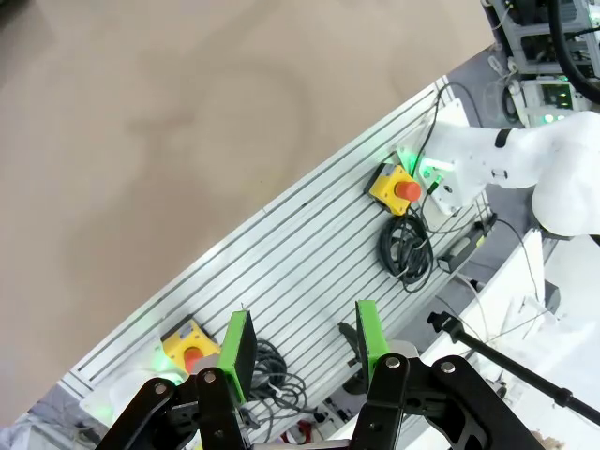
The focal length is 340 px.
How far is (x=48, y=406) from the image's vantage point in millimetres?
1345

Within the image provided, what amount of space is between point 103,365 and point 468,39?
93.1 centimetres

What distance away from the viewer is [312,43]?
0.41m

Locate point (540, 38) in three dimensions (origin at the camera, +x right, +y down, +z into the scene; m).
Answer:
(1.715, -1.367, 1.715)

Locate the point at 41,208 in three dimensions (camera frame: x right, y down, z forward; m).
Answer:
(-0.306, -0.025, 0.318)

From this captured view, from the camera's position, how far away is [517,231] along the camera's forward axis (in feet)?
7.81

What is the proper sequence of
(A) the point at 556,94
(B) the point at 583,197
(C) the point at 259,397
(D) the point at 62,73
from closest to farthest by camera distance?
(D) the point at 62,73
(B) the point at 583,197
(C) the point at 259,397
(A) the point at 556,94

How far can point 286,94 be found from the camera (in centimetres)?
41.9

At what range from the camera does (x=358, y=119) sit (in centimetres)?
47.5

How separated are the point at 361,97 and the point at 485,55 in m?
1.95

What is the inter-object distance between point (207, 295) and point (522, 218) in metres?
2.68

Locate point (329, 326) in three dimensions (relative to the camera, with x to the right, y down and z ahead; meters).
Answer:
(0.062, 0.209, 0.714)

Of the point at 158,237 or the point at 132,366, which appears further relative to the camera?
the point at 132,366

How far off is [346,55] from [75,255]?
44.8 centimetres

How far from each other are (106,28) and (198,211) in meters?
0.26

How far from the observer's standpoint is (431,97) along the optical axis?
0.69 meters

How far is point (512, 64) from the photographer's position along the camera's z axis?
1.90m

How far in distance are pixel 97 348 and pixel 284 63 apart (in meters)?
0.56

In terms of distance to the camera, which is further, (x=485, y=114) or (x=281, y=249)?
(x=485, y=114)

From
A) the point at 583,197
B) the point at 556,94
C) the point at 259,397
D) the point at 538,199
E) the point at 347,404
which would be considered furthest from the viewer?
the point at 556,94

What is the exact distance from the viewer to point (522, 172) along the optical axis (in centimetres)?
51.4

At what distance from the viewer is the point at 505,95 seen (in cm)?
193.8

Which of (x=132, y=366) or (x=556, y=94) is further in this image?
(x=556, y=94)
